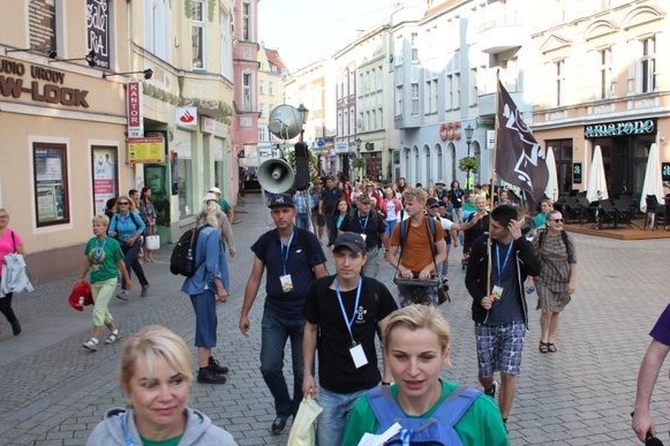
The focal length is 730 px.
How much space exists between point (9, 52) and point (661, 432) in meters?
11.8

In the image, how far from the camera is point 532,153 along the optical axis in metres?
7.85

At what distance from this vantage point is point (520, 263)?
6.15m

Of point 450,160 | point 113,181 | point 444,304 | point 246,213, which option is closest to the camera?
point 444,304

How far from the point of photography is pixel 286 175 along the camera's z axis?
886cm

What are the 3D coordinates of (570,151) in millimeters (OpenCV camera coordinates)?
(10741, -3259, 34137)

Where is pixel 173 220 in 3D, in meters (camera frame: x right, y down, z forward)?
(-4.88, -0.07, 22.06)

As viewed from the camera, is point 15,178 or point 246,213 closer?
point 15,178

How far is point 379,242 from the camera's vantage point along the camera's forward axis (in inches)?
466

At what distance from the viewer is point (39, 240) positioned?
14.0m

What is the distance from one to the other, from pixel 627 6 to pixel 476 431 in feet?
99.3

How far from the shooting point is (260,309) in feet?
38.7

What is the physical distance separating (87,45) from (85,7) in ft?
2.62

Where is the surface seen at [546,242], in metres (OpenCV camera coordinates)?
(2.54, 0.24, 8.95)

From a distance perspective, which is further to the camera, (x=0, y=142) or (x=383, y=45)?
(x=383, y=45)

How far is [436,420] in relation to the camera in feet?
8.23

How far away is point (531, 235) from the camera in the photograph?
36.0 ft

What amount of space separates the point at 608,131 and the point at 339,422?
28791 millimetres

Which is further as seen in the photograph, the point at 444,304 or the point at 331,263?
the point at 331,263

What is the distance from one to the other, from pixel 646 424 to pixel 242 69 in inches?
1395

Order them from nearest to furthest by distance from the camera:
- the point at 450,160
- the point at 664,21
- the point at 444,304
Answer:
1. the point at 444,304
2. the point at 664,21
3. the point at 450,160

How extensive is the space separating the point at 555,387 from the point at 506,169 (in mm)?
2244

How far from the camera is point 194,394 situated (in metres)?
7.06
